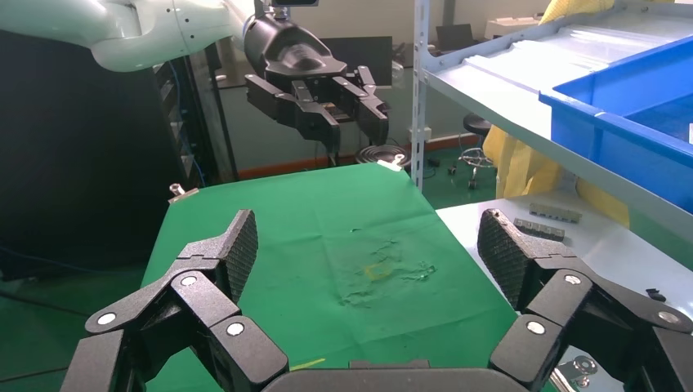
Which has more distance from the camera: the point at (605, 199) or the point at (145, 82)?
I think the point at (145, 82).
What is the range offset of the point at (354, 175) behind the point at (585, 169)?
I'd say 561 millimetres.
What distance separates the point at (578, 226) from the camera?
Looks like 868 millimetres.
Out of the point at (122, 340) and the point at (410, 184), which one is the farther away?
The point at (410, 184) is more distant.
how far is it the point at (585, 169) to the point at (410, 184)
Roughly 516 millimetres.
